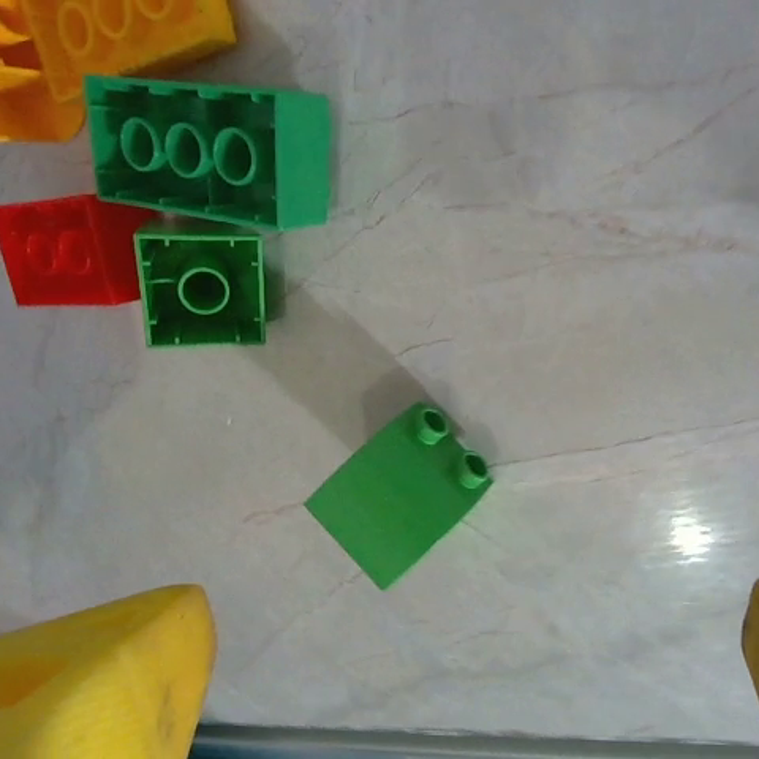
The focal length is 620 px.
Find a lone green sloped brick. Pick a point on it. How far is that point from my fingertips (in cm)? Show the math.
Where the fingertips would meet: at (477, 615), depth ≈ 9.3 cm
Lone green sloped brick: at (396, 506), depth ≈ 15.7 cm
Forward = object depth − fingertip depth = 15.7 − 9.3 = 6.4 cm
Right of the fingertips ≈ -1.9 cm
Down from the fingertips ≈ -0.3 cm
Total distance = √(forward² + right² + down²) = √(6.4² + (-1.9)² + (-0.3)²) = 6.7 cm
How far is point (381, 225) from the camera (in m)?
0.163
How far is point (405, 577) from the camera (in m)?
0.199
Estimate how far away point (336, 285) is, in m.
0.175
